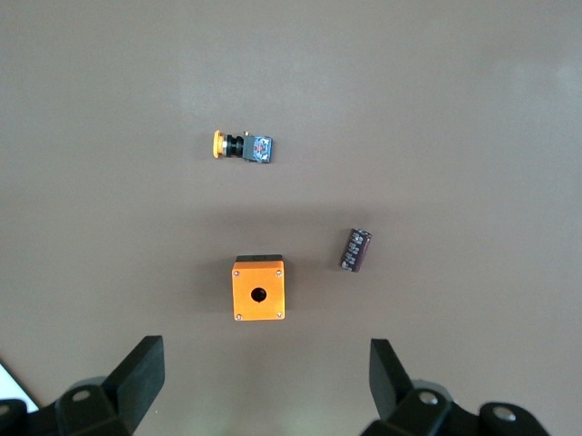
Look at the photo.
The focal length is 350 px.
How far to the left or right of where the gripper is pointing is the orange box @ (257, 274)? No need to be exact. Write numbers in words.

four centimetres to the left

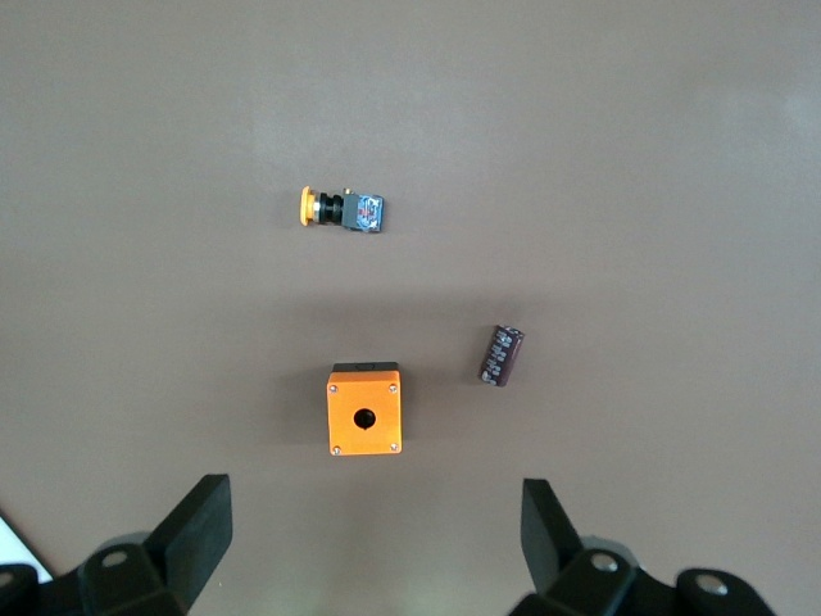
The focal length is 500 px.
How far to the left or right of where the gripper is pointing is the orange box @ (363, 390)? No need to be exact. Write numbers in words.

four centimetres to the left

